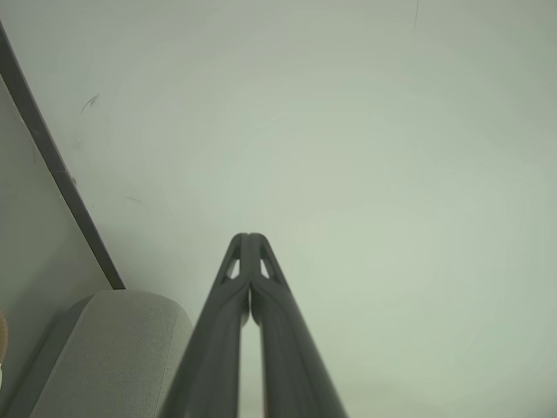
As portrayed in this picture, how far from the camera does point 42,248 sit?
665mm

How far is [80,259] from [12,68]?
21.07 inches

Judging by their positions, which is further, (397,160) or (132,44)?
(397,160)

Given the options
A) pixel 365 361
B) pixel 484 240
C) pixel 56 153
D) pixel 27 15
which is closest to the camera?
pixel 27 15

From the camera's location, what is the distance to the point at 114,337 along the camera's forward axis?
636 millimetres

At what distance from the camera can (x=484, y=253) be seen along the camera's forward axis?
0.963 meters

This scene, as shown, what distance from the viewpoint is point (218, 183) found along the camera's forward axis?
759 millimetres

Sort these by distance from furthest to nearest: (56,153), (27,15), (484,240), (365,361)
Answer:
(365,361)
(484,240)
(56,153)
(27,15)

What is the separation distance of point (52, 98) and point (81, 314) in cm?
55.3

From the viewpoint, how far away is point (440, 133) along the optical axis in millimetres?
760

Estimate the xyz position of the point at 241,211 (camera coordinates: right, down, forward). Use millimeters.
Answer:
(-107, 7, 805)

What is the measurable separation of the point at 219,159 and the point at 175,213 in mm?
210

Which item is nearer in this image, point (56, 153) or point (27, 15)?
point (27, 15)

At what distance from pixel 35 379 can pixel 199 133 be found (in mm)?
697

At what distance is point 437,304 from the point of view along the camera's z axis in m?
1.055

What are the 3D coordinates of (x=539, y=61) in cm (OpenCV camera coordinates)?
(62.4, -35.4, 70.4)

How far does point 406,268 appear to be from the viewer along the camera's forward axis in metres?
0.962

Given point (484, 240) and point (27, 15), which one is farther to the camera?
point (484, 240)

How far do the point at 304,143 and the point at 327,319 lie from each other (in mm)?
661

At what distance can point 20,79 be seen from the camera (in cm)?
57.8

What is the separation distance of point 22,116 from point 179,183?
397 mm

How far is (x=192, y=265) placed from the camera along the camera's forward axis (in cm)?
88.3

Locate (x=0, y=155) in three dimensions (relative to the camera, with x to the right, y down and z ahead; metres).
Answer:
(-0.611, -0.119, 0.557)
